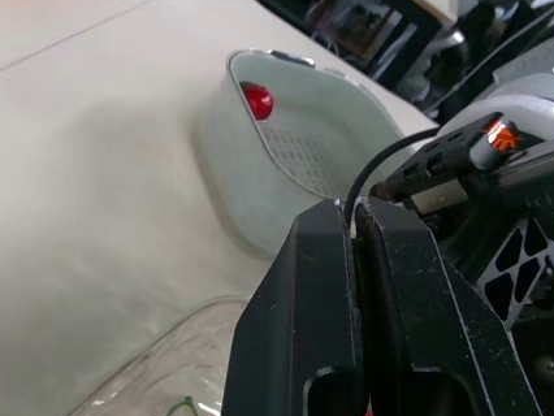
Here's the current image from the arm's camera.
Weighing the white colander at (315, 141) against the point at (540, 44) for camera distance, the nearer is the point at (540, 44).
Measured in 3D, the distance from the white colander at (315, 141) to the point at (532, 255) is 0.315 m.
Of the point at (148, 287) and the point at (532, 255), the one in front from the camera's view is the point at (532, 255).
